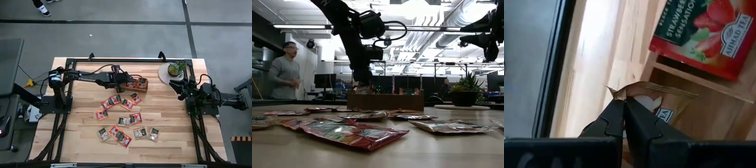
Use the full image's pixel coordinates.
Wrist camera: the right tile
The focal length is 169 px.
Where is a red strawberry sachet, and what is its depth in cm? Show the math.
Position in the image: (706, 30)
Opposite edges: (664, 7), (754, 40)
Span in the image = sqrt((754 - 664)**2 + (40 - 7)**2) = 96 px
True span ~ 7.0 cm
Distance = focal length * true span / span in the image = 169 * 7.0 / 96 = 12.3 cm
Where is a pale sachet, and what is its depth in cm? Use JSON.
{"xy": [662, 103], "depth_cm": 10.6}
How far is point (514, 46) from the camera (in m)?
2.17
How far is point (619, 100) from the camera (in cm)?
9.7
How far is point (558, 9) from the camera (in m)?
0.26
